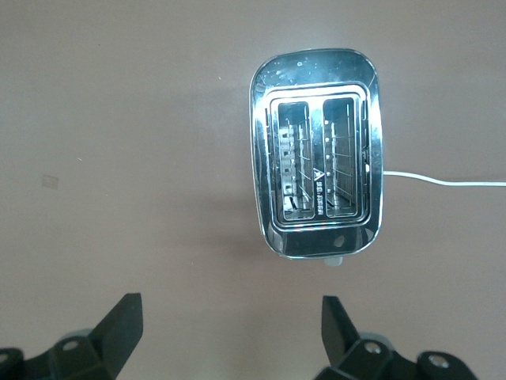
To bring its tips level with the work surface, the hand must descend 39.8 cm.
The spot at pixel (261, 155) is 18.2 cm above the work surface.
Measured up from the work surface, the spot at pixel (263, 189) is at 18.1 cm.
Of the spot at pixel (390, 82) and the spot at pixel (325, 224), the spot at pixel (390, 82) is lower.
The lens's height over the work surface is 55.0 cm.
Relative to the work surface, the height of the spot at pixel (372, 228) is 18.2 cm.
